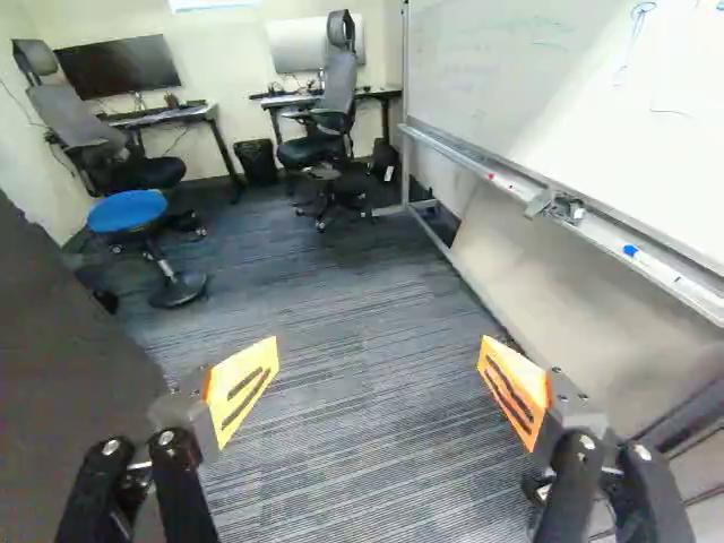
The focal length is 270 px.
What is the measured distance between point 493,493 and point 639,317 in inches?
26.33

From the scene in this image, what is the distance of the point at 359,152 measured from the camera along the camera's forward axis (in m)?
3.090

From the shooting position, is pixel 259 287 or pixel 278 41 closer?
pixel 259 287

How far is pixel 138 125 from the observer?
1.953 m

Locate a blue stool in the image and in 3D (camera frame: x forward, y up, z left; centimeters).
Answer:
(126, 210), at (121.9, 32.6, 113.0)

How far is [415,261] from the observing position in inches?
67.14

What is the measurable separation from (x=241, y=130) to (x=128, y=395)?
8.708 ft

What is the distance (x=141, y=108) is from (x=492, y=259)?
124.85 inches

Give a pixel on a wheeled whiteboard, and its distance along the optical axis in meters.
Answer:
(566, 102), 0.691 meters

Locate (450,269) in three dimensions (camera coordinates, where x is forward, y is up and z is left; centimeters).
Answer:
(162.7, 7.3, -47.5)

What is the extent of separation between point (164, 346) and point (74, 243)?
1.686 meters

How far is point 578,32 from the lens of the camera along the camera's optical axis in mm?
618

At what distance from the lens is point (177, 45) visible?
216.1 centimetres

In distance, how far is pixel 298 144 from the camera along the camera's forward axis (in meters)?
1.955

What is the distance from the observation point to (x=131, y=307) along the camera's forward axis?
59.17 inches

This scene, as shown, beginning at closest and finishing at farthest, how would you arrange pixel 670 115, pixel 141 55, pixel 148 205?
pixel 670 115
pixel 148 205
pixel 141 55

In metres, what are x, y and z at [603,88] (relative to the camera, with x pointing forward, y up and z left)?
(0.596, 0.441, -0.529)

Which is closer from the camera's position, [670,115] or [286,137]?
[670,115]

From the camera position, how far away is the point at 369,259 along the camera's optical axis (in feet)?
5.746
